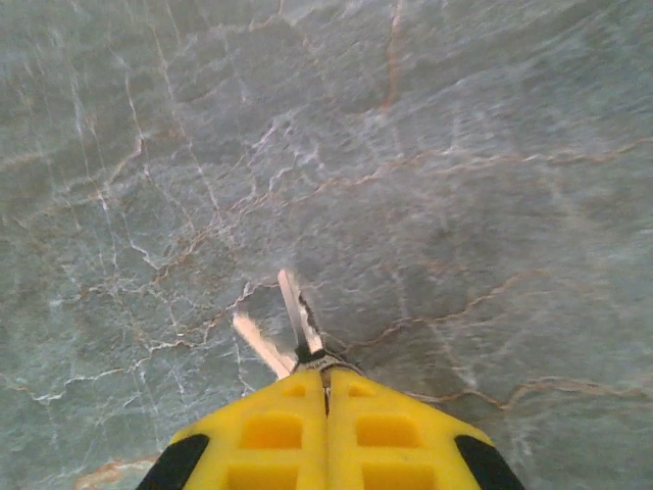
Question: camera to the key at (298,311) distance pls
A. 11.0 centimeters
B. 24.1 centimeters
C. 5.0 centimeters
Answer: A

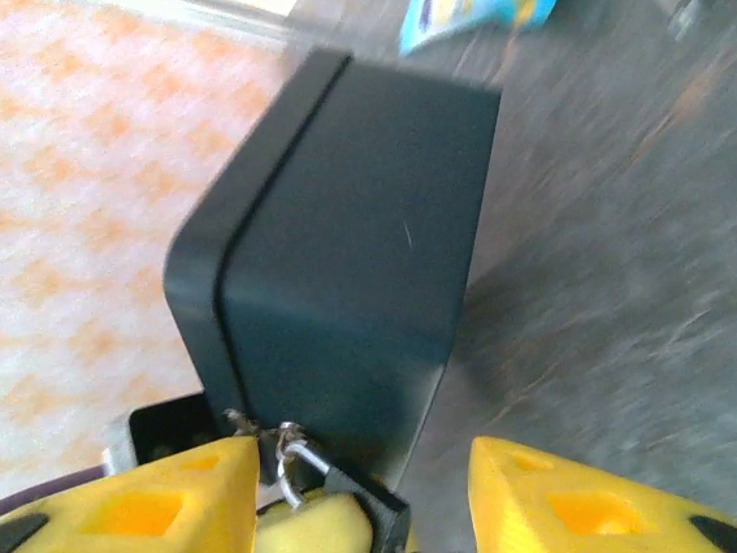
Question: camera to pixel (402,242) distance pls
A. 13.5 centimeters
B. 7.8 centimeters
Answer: A

